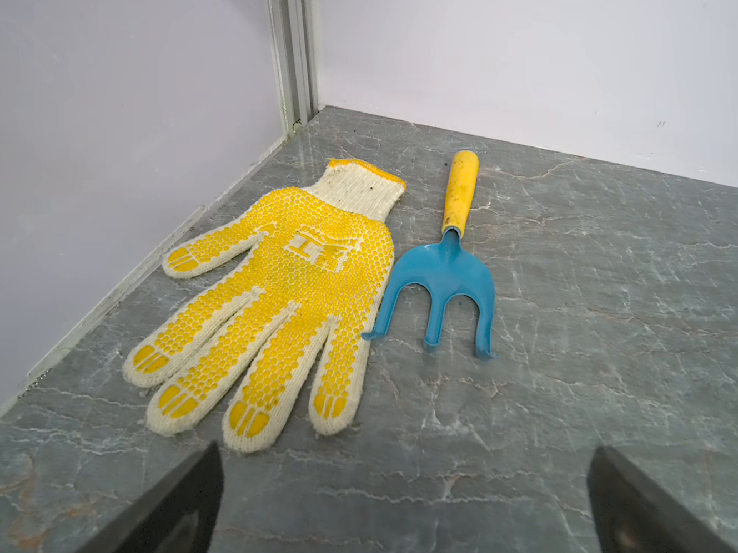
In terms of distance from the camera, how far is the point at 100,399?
0.683 ft

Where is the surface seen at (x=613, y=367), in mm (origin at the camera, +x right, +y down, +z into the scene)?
(148, 51, 219)

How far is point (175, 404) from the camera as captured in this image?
0.650ft

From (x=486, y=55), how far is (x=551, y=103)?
84 mm

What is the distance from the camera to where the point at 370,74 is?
415mm

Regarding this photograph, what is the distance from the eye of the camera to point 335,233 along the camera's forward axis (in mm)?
286

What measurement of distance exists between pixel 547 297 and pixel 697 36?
0.934 feet

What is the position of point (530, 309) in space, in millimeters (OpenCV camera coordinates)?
(110, 21, 248)

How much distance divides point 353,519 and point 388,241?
0.548 feet

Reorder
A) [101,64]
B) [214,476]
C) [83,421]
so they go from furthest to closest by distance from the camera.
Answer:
[101,64]
[83,421]
[214,476]

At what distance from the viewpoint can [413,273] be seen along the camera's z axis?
0.259 metres

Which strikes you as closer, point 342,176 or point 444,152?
point 342,176

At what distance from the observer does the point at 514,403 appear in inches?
8.07

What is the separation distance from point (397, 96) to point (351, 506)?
383 mm

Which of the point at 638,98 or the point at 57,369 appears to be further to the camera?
the point at 638,98

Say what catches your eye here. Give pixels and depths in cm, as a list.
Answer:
- yellow dotted glove (271, 299): 24.6 cm
- blue hand rake (442, 282): 25.3 cm

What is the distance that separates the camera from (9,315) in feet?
0.783

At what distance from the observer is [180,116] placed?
0.319 m
